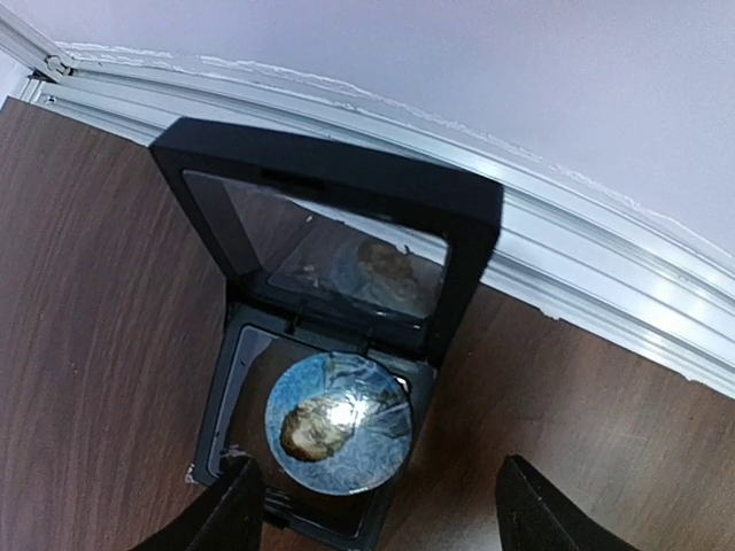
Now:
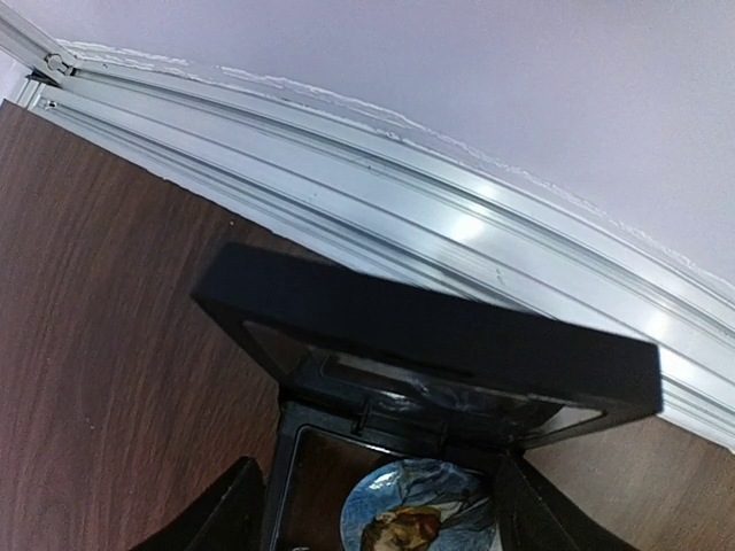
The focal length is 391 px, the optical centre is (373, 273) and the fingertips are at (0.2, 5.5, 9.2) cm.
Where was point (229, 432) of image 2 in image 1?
[190, 356]
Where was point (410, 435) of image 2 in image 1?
[338, 337]
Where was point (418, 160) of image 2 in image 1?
[372, 126]
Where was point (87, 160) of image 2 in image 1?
[82, 138]
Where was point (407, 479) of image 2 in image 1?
[332, 370]
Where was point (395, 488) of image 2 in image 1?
[320, 377]
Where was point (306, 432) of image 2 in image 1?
[247, 331]
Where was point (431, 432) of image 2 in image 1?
[357, 334]
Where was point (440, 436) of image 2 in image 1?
[364, 339]
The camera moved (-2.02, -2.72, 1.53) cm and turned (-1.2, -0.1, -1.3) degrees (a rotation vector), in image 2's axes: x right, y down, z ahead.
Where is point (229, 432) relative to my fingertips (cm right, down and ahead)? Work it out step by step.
Match in image 1: (190, 356)
Lens distortion: too large to triangulate
Depth ~ 12.0 cm
Right of the camera ~ -4.9 cm
Down from the camera ~ 5.4 cm
From the fingertips = (right, down, depth) - fingertips = (-4.9, 5.4, 12.0) - (0.2, 5.5, 9.2) = (-5.1, -0.1, 2.8) cm
Between the fingers? no
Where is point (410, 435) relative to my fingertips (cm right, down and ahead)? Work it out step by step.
Match in image 1: (338, 337)
Lens distortion: too large to triangulate
Depth ~ 9.4 cm
Right of the camera ~ 1.0 cm
Down from the camera ~ 4.2 cm
From the fingertips = (right, down, depth) - fingertips = (1.0, 4.2, 9.4) - (0.2, 5.5, 9.2) = (0.8, -1.3, 0.2) cm
Between the fingers? maybe
